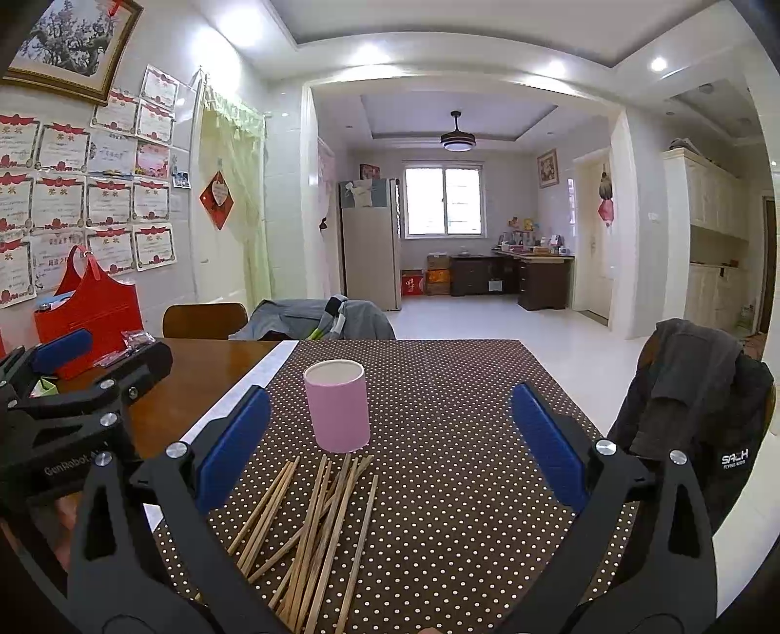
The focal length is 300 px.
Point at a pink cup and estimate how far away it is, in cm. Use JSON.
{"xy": [337, 397], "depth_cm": 32.0}
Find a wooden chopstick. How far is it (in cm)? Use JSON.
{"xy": [369, 507], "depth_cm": 26.1}
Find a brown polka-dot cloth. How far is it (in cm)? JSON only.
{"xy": [467, 523], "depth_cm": 23.7}
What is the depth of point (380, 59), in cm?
158.8
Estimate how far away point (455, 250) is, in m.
4.02
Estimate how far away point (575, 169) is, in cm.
270.3
